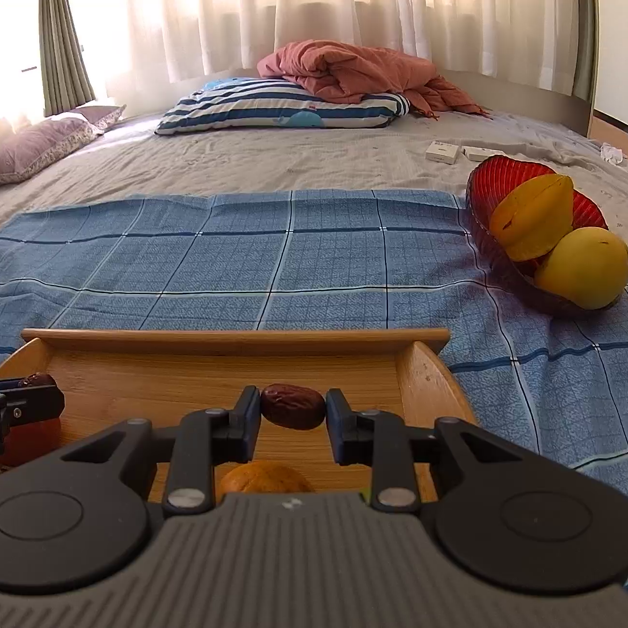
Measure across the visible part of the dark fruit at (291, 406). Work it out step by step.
Real size ≈ 1.5 cm
Opposite edges: (288, 427), (296, 385)
Size in pixels = √((296 − 288)² + (427 − 385)²) = 43 px
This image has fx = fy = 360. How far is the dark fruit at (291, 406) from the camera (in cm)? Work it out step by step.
Distance from the camera = focal length × real size ÷ size in pixels = 360 × 1.5 ÷ 43 = 12.6 cm
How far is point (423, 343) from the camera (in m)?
0.25
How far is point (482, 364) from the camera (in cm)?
25.1
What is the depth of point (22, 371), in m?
0.24
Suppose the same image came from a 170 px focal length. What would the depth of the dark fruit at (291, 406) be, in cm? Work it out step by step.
Distance from the camera = focal length × real size ÷ size in pixels = 170 × 1.5 ÷ 43 = 5.9 cm
